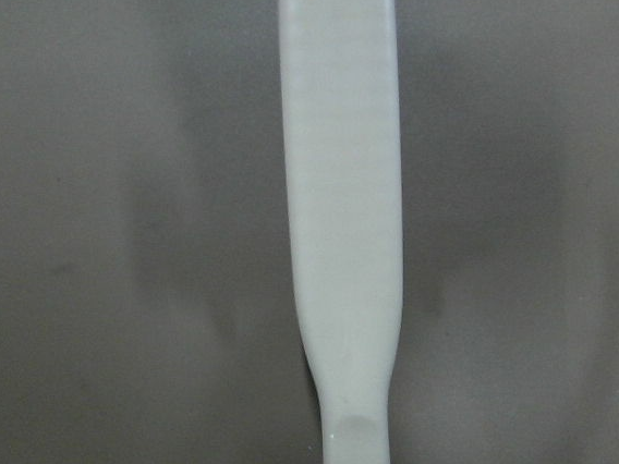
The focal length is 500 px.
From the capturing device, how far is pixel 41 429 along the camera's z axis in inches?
9.98

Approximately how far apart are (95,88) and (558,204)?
0.221 metres

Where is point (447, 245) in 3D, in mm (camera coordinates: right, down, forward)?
(65, 6, 234)

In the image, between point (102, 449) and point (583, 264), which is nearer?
point (583, 264)

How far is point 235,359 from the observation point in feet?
0.802

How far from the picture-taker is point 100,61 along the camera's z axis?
236 mm

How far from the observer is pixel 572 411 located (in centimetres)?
23.7

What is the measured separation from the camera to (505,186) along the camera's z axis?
0.754 ft

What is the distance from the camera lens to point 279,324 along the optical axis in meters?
0.242

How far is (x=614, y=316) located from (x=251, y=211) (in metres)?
0.178

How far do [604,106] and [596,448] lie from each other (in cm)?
16.3

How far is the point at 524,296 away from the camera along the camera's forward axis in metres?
0.234

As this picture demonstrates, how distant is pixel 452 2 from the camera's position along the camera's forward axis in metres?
0.224

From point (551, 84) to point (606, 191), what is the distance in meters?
0.055

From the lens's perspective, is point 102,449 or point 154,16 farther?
point 102,449

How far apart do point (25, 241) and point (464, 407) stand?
22.6 cm

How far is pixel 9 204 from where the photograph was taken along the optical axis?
0.244m

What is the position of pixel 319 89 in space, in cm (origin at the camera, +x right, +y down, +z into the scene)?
(0.4, -5.5, 19.5)

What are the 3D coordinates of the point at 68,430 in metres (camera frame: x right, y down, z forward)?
(-0.120, 0.099, 0.253)

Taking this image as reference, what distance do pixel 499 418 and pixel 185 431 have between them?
0.153 m
